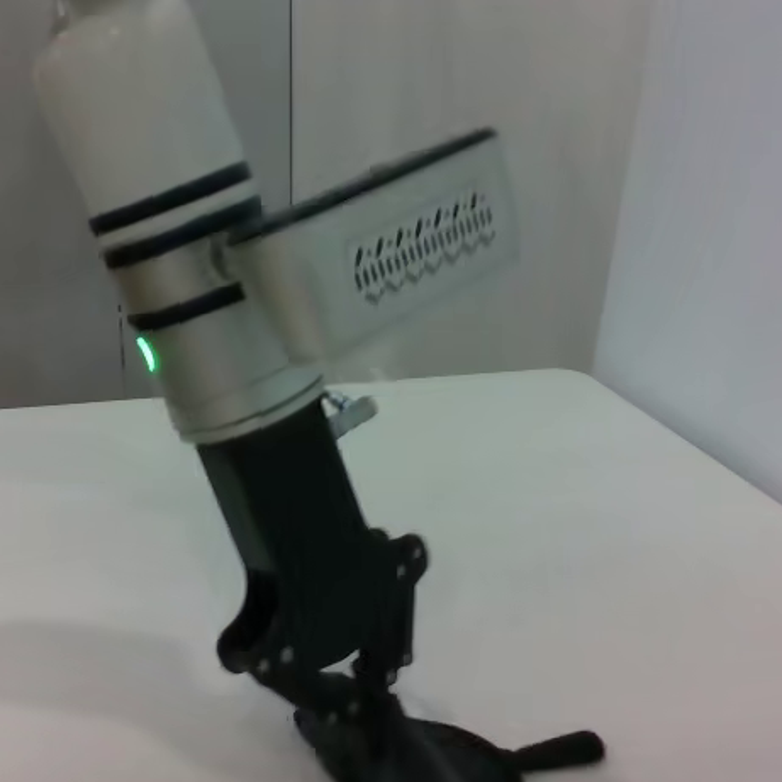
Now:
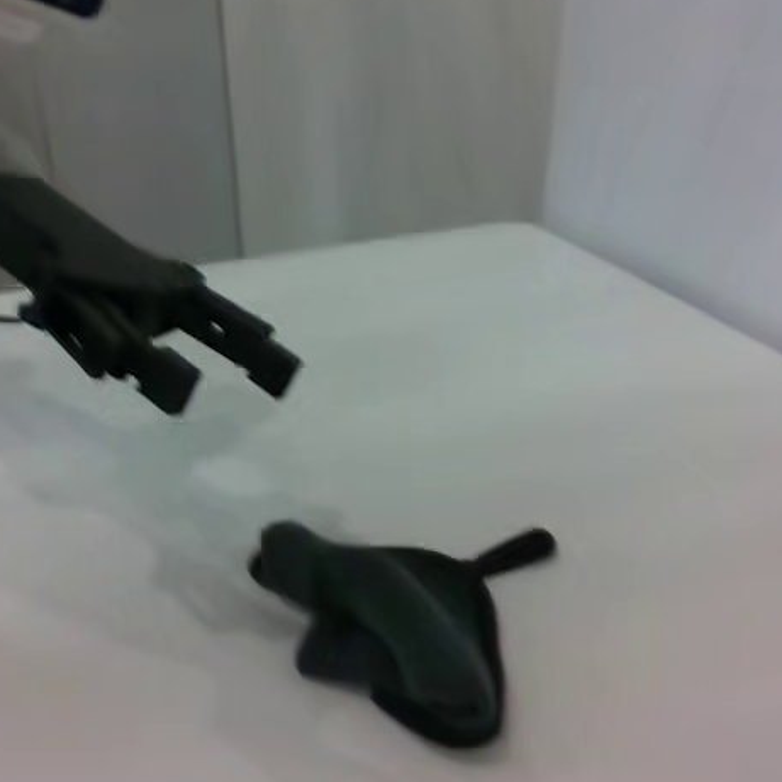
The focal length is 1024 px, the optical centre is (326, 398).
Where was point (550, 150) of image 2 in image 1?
[607, 305]
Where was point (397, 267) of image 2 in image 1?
[450, 408]
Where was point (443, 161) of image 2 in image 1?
[499, 295]
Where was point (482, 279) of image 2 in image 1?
[533, 429]
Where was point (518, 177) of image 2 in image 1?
[572, 319]
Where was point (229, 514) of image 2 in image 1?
hidden
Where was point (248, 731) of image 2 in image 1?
out of view
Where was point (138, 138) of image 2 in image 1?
hidden
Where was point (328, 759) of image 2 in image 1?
out of view
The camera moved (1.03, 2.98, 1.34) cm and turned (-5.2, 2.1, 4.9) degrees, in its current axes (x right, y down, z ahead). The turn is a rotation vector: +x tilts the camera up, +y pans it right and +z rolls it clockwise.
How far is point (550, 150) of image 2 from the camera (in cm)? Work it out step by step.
Match in image 1: (607, 305)
Lens distortion: small
Corrected for the turn = (607, 305) rotated by (5.2, -2.1, -4.9) degrees = (558, 189)
Shift in y = 189 − 150 = 39 px
Pixels from centre = 189 − 398 = -209 px
Depth = (focal length × move down − pixels from centre × move ahead) / shift = (1024 × 2.98 − (-209) × 1.34) / 39 = (3051.52 − (-280.06)) / 39 = 3331.58 / 39 = 85.4 cm
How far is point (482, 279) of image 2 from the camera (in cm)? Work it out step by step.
Match in image 1: (533, 429)
Lens distortion: small
Corrected for the turn = (533, 429) rotated by (5.2, -2.1, -4.9) degrees = (493, 320)
Shift in y = 320 − 279 = 41 px
Pixels from centre = 320 − 398 = -78 px
Depth = (focal length × move down − pixels from centre × move ahead) / shift = (1024 × 2.98 − (-78) × 1.34) / 41 = (3051.52 − (-104.52)) / 41 = 3156.04 / 41 = 77.0 cm
